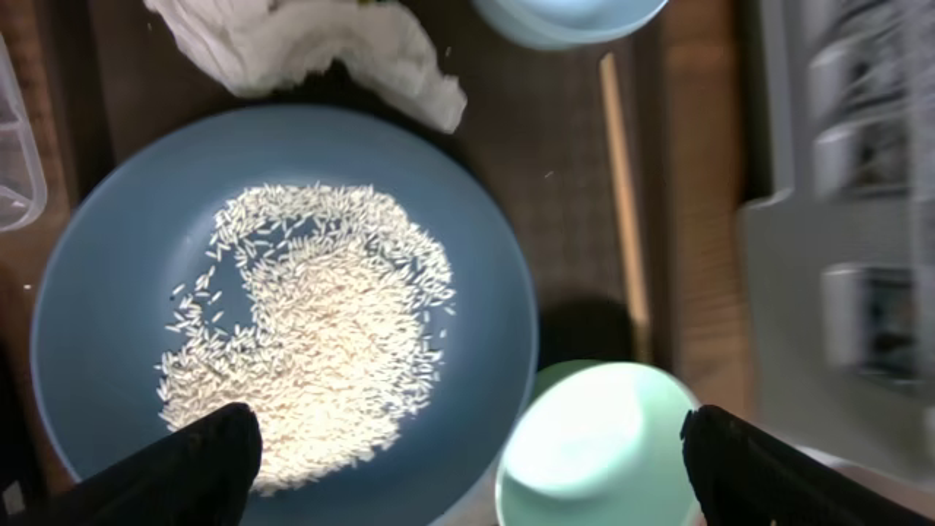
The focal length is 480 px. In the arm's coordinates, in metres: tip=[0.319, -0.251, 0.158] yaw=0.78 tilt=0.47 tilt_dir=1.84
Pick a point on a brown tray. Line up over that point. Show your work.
Brown tray: pixel (586, 190)
Going straight down, the gripper lands at: (395, 312)
Error right in the picture ≈ 0.109 m
Error up in the picture ≈ 0.068 m
Picture right, in the arm's axes = (cos(yaw), sin(yaw)) = (cos(0.78), sin(0.78)) = (0.711, 0.703)
Picture up, in the arm's axes = (-sin(yaw), cos(yaw)) = (-0.703, 0.711)
Move = error right * picture right + error up * picture up = 0.109 * (0.711, 0.703) + 0.068 * (-0.703, 0.711) = (0.030, 0.125) m
Goal = tip + move = (0.319, -0.251) + (0.030, 0.125) = (0.349, -0.126) m
Length of the move = sqrt(0.030^2 + 0.125^2) = 0.129 m
Lined up before moving (within 0.02 m)? 0.129 >= 0.02, so no
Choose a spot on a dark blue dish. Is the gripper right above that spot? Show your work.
Dark blue dish: pixel (119, 278)
Going straight down, the gripper lands at: (395, 312)
Error right in the picture ≈ -0.120 m
Error up in the picture ≈ 0.021 m
Picture right, in the arm's axes = (cos(yaw), sin(yaw)) = (cos(0.78), sin(0.78)) = (0.711, 0.703)
Picture up, in the arm's axes = (-sin(yaw), cos(yaw)) = (-0.703, 0.711)
Move = error right * picture right + error up * picture up = -0.120 * (0.711, 0.703) + 0.021 * (-0.703, 0.711) = (-0.100, -0.069) m
Goal = tip + move = (0.319, -0.251) + (-0.100, -0.069) = (0.219, -0.320) m
Length of the move = sqrt((-0.100)^2 + (-0.069)^2) = 0.121 m
Lined up (within 0.02 m)? 0.121 >= 0.02, so no
